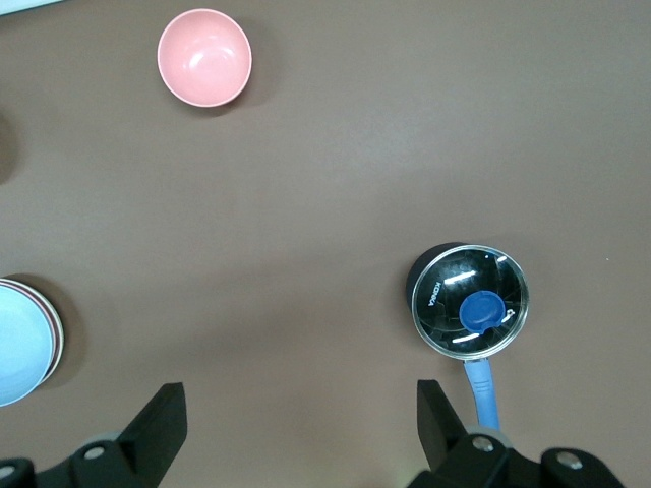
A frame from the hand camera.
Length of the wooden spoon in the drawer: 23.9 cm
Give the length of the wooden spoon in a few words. 23.9 cm
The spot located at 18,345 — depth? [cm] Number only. 64.9
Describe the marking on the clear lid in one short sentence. It has the word "VANORI" printed in white letters.
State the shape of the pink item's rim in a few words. Round, like a circle.
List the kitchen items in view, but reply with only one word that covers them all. Cookware
